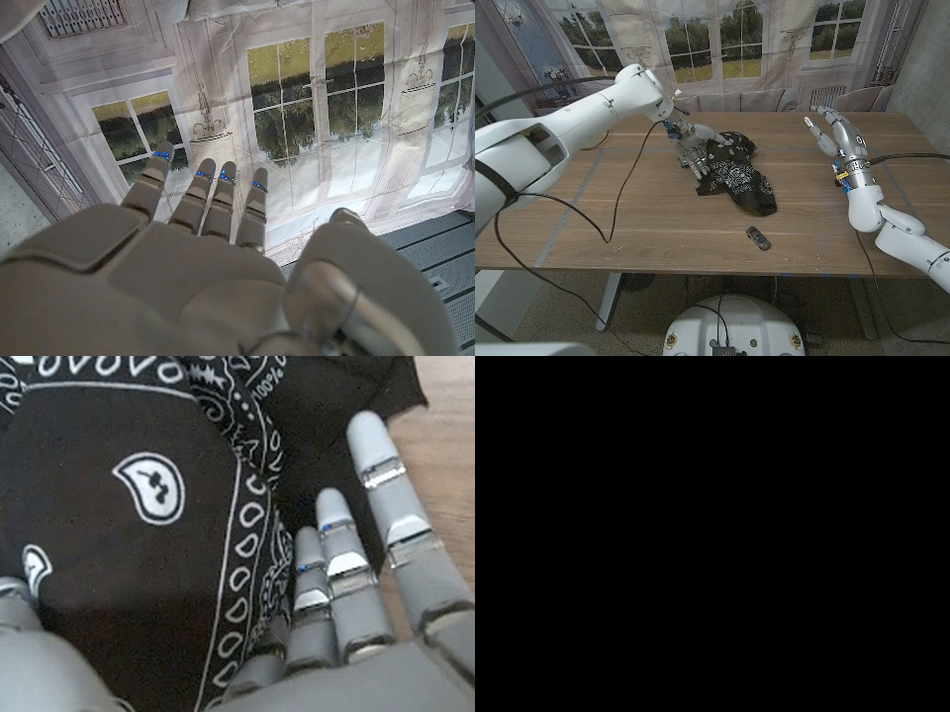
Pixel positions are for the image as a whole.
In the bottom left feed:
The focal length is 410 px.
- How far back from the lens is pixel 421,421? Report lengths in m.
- Its depth is about 0.193m.
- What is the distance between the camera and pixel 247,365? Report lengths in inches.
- Its depth is about 7.0in.
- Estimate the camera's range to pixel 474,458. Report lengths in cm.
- 18.5cm.
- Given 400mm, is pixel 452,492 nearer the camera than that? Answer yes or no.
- Yes
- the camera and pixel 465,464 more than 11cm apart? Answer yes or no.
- Yes
